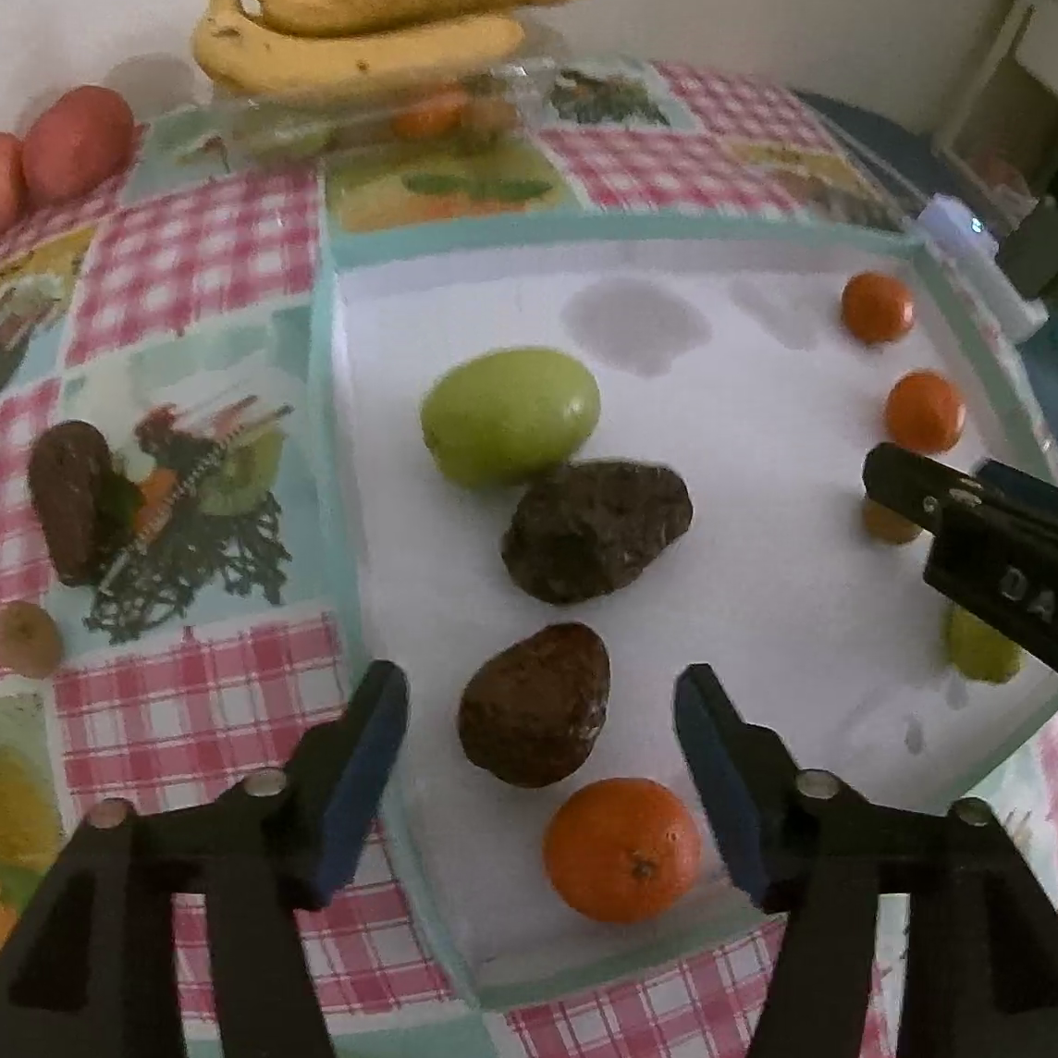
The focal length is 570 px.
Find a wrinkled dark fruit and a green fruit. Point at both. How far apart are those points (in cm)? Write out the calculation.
Wrinkled dark fruit: at (589, 524), depth ≈ 13.7 cm
Green fruit: at (512, 412), depth ≈ 14.4 cm
Gap across the image ≈ 3.4 cm
Depth gap = 14.4 − 13.7 = 0.7 cm
Distance = √(gap across the image² + depth gap²) = √(3.4² + 0.7²) = 3.5 cm
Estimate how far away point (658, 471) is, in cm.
15.7
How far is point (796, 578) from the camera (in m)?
0.17
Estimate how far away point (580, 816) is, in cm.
12.1
